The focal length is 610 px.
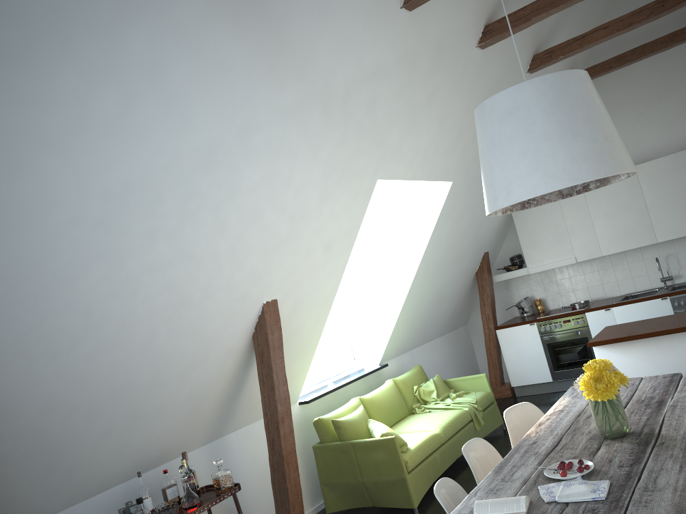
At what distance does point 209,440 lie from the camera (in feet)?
15.0

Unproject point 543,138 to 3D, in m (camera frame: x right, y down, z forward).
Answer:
(0.86, -0.51, 2.60)

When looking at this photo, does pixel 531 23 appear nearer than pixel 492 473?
No

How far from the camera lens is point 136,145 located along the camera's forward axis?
9.36 ft

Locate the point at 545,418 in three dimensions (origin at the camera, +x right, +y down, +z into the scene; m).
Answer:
(1.16, 0.93, 3.48)

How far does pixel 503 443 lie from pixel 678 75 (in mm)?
4628

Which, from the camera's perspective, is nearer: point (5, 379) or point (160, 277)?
point (5, 379)

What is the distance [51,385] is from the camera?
3108 millimetres

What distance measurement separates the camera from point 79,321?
3061 mm

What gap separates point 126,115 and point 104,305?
3.31 ft

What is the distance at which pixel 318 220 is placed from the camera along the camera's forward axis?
4375 millimetres

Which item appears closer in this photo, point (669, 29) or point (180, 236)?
point (180, 236)

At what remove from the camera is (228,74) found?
10.2 feet

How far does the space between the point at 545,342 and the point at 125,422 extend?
17.2ft

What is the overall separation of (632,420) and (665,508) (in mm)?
1064

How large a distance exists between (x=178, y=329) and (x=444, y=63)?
113 inches

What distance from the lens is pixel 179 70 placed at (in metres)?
2.85

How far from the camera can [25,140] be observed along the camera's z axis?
242 cm

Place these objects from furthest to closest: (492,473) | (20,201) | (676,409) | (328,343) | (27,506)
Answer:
(328,343)
(27,506)
(676,409)
(492,473)
(20,201)

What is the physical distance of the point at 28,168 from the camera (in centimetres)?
249

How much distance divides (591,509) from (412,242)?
4.24 meters

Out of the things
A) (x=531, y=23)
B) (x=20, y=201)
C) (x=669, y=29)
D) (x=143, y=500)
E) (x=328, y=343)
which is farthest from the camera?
(x=328, y=343)

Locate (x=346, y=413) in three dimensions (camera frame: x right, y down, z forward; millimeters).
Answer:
(31, 1393, 5401)
